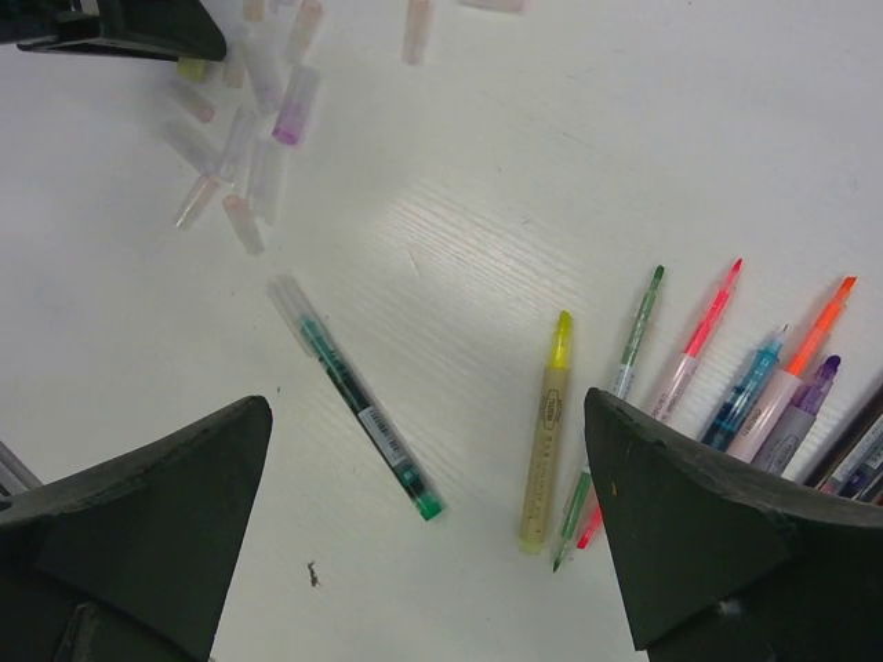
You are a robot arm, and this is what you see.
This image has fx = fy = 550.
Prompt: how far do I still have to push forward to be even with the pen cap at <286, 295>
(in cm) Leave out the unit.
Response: 11.5

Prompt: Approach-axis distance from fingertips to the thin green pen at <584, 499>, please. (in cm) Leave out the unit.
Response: 1.3

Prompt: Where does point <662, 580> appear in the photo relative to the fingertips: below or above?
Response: Below.

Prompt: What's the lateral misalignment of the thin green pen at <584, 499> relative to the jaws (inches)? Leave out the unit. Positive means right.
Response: 2.6

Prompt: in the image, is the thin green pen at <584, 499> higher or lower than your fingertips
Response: Lower.

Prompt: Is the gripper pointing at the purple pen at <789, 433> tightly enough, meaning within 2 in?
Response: No.

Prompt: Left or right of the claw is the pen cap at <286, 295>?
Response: left

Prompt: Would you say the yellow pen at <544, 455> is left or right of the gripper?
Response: right

